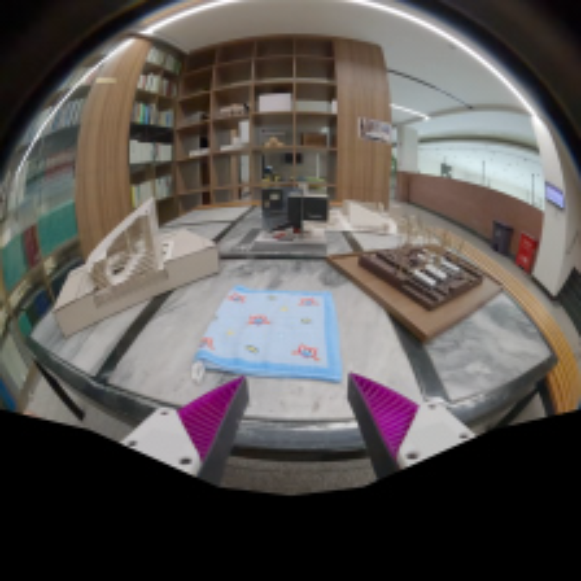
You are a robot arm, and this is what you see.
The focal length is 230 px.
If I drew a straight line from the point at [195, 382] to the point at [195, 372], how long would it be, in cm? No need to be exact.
It's about 2 cm.

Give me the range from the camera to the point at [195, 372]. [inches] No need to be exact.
13 in from the camera.

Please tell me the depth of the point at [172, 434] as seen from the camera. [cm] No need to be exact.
Approximately 7 cm.

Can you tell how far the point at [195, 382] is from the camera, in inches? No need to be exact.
12 in from the camera.

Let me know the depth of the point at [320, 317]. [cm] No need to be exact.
Roughly 47 cm.

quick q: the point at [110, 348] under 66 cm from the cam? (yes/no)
yes

